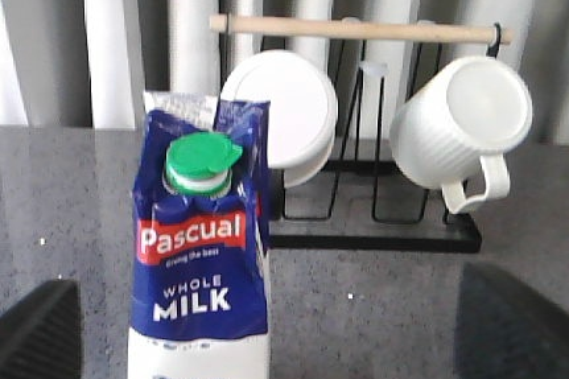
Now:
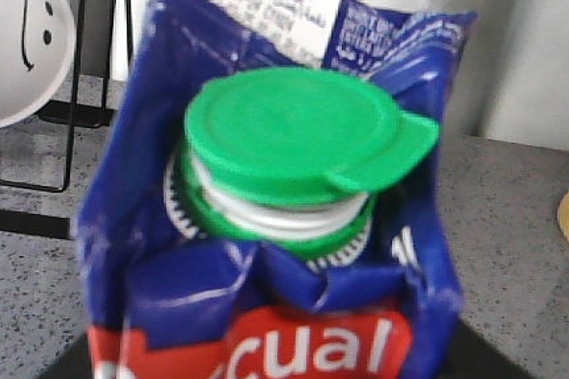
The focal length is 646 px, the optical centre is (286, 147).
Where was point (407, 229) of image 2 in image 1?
moved
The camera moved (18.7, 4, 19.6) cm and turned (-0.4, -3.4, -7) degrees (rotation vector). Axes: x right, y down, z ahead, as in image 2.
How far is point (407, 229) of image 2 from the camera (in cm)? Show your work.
Match in image 1: it moved, so can't triangulate
Depth by eye ≈ 8.2 cm
